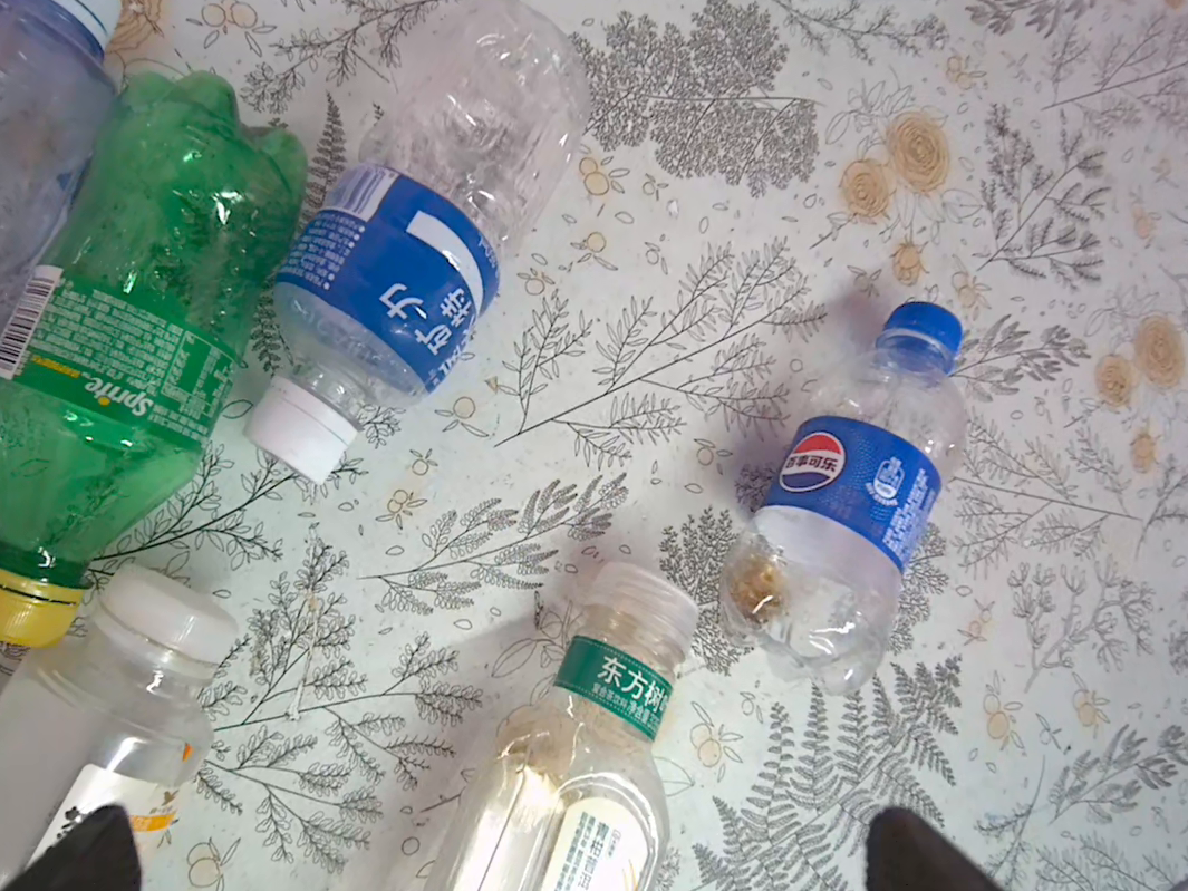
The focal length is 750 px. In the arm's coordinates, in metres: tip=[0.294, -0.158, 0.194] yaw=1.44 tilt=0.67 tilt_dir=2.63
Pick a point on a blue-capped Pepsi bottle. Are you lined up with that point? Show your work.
Blue-capped Pepsi bottle: pixel (848, 494)
Spot straight below the gripper: (355, 650)
Gap right in the image ≈ 0.174 m
Gap up in the image ≈ 0.051 m
Image right, in the arm's axes = (cos(yaw), sin(yaw)) = (cos(1.44), sin(1.44)) = (0.130, 0.991)
Image up, in the arm's axes = (-sin(yaw), cos(yaw)) = (-0.991, 0.130)
Move = gap right · image right + gap up · image up = 0.174 · (0.130, 0.991) + 0.051 · (-0.991, 0.130) = (-0.028, 0.179) m
Goal = tip + move = (0.294, -0.158) + (-0.028, 0.179) = (0.266, 0.021) m
Length of the move = √((-0.028)² + 0.179²) = 0.181 m
Lined up (within 0.02 m)? 0.181 ≥ 0.02, so no
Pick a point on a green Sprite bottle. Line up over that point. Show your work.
Green Sprite bottle: pixel (131, 320)
Spot straight below the gripper: (355, 650)
Gap right in the image ≈ -0.069 m
Gap up in the image ≈ 0.093 m
Image right, in the arm's axes = (cos(yaw), sin(yaw)) = (cos(1.44), sin(1.44)) = (0.130, 0.991)
Image up, in the arm's axes = (-sin(yaw), cos(yaw)) = (-0.991, 0.130)
Move = gap right · image right + gap up · image up = -0.069 · (0.130, 0.991) + 0.093 · (-0.991, 0.130) = (-0.101, -0.056) m
Goal = tip + move = (0.294, -0.158) + (-0.101, -0.056) = (0.193, -0.214) m
Length of the move = √((-0.101)² + (-0.056)²) = 0.115 m
Lined up before the move (within 0.02 m)? 0.115 ≥ 0.02, so no
